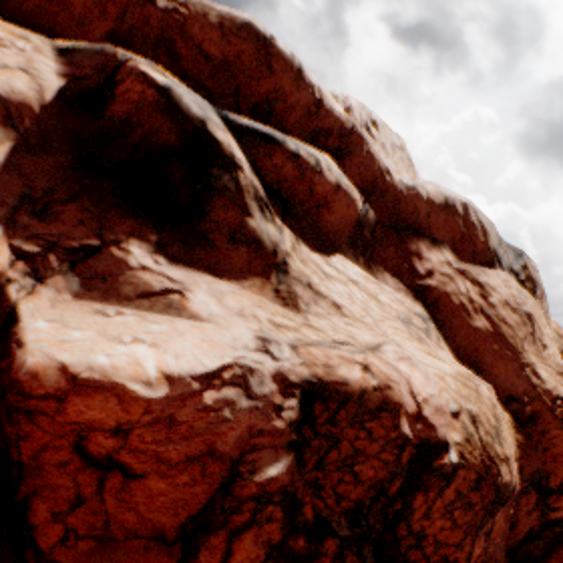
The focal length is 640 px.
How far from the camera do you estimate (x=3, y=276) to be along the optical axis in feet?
57.1

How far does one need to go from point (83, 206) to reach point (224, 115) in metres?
7.45

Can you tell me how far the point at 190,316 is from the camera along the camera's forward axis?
18.7 metres

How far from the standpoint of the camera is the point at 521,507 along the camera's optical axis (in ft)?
91.6

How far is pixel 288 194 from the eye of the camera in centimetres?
2662

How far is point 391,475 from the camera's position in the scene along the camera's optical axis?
668 inches

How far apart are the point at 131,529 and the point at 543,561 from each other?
83.5 feet

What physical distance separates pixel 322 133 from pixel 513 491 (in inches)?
682

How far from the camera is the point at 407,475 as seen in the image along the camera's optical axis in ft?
57.8

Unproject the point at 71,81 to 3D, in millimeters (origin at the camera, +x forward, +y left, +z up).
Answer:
(23705, 6929, 6435)

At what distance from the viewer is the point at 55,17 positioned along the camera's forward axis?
28522 millimetres

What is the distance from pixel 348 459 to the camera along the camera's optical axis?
55.1 ft

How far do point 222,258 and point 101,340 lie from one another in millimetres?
6680

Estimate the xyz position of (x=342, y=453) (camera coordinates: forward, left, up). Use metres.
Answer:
(16.84, -1.70, -4.71)

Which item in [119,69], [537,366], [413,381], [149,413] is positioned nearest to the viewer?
[149,413]

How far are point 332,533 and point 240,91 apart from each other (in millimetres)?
19300

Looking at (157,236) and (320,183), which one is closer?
(157,236)

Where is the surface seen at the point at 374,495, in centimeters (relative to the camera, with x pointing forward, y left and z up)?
(1664, -257, -586)

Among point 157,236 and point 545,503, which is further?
point 545,503

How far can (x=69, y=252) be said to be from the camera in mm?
18947

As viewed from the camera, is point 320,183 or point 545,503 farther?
point 545,503

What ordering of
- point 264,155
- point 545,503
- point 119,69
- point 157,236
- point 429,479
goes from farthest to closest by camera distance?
point 545,503
point 264,155
point 119,69
point 157,236
point 429,479

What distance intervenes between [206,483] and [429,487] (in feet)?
22.5
